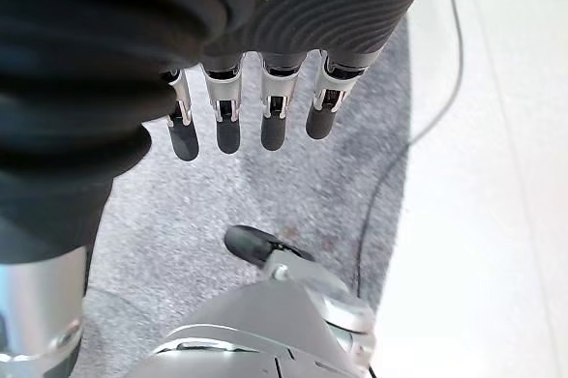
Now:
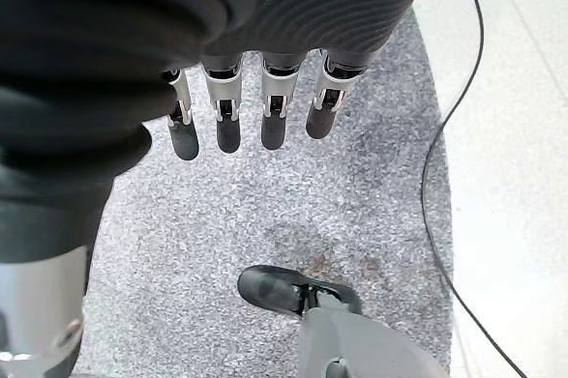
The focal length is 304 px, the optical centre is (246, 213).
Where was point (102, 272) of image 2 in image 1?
[117, 208]
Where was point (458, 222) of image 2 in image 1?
[404, 221]
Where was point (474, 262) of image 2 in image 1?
[411, 254]
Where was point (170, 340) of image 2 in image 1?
[162, 271]
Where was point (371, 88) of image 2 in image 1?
[361, 104]
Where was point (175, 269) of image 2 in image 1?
[177, 216]
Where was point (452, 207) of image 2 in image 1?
[402, 208]
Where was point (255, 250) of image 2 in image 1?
[244, 214]
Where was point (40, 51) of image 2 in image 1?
on the gripper
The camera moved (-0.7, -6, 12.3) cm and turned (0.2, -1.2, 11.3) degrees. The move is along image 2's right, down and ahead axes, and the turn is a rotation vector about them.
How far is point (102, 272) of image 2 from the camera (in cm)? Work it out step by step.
In image 1: (117, 208)
Lens distortion: small
With the camera's turn undone = (117, 208) rotated by (-0.2, 1.2, -11.3) degrees = (126, 234)
Disparity in y = 234 - 272 = -38 px
Pixels from centre = 234 - 213 = 21 px
Depth = (focal length * move down - pixels from centre * move ahead) / disparity = (304 * (-6) - 21 * 12.3) / (-38) = (-1824 - 258.3) / (-38) = -2082.3 / (-38) = 54.8 cm
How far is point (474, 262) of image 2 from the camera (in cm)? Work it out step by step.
In image 1: (411, 254)
Lens distortion: small
With the camera's turn undone = (411, 254) rotated by (-0.2, 1.2, -11.3) degrees = (424, 221)
Disparity in x = 424 - 474 = -50 px
Pixels from centre = 424 - 246 = 178 px
Depth = (focal length * move right - pixels from centre * move ahead) / disparity = (304 * (-0.7) - 178 * 12.3) / (-50) = (-212.8 - 2189.4) / (-50) = -2402.2 / (-50) = 48.0 cm
